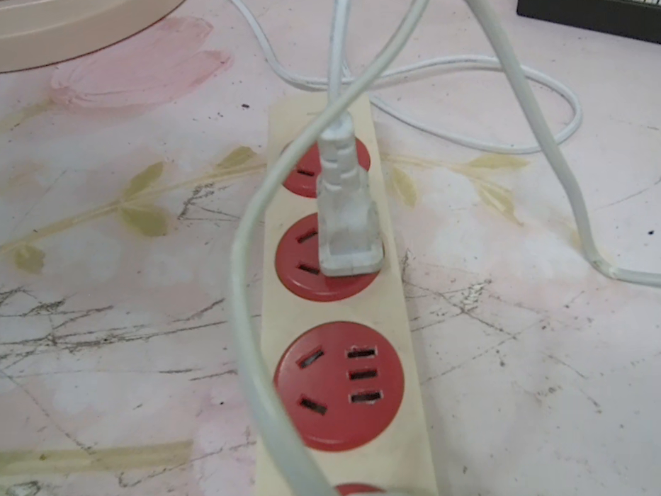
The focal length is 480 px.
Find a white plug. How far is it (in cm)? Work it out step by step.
Position in the image: (349, 222)
Endpoints: (316, 196), (370, 193)
Apparent span = √((370 - 316)² + (196 - 193)²) = 54 px
Real span ≈ 1.6 cm
Distance = focal length · real span / apparent span = 480 · 1.6 / 54 = 14.2 cm
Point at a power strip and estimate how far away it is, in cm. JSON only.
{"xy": [387, 462], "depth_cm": 12.1}
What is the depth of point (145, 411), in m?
0.164
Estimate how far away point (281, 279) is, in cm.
15.6
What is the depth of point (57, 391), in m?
0.170
